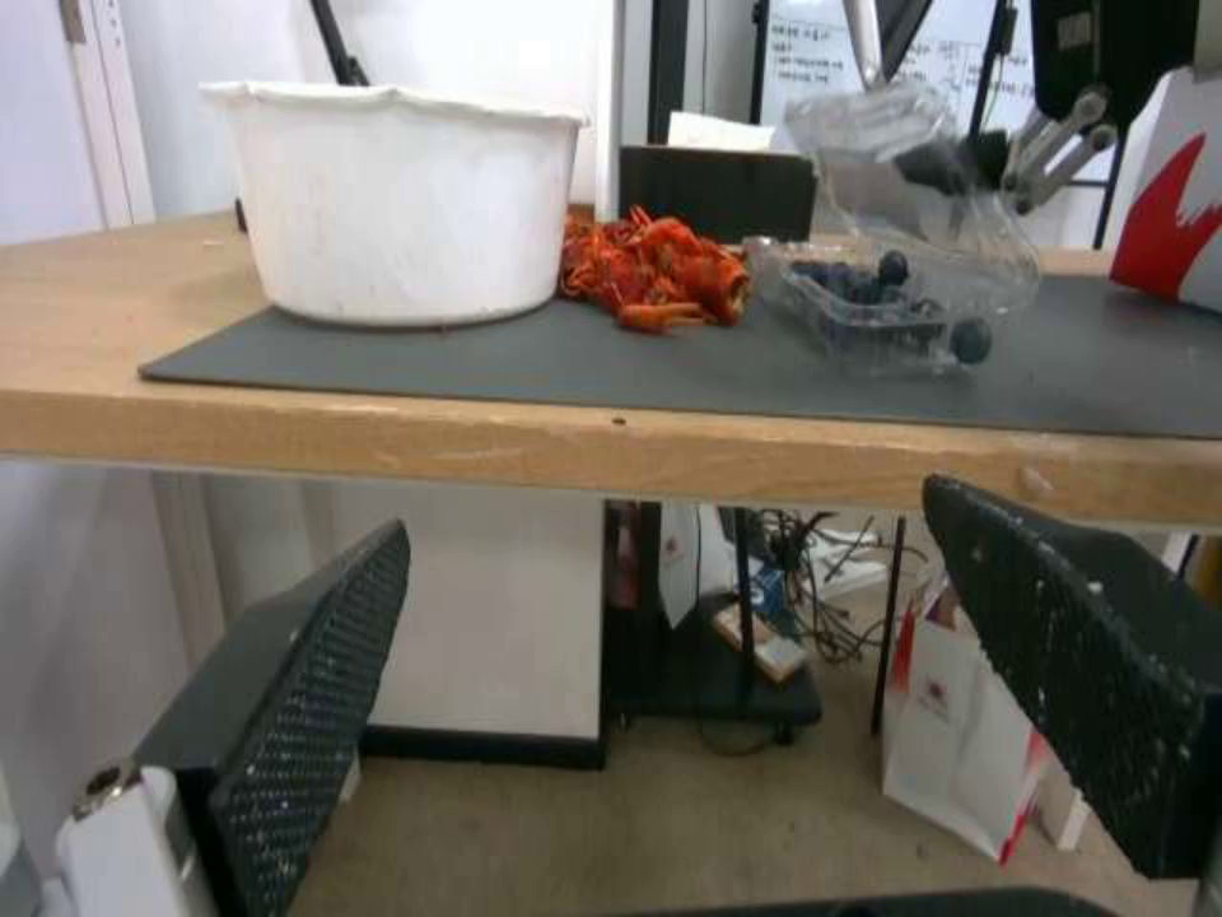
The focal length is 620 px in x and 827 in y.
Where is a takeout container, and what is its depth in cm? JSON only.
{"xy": [401, 205], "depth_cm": 31.2}
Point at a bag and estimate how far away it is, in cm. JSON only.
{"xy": [965, 759], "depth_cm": 103.7}
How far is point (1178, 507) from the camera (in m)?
0.249
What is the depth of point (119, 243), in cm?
54.2
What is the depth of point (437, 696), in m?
1.130
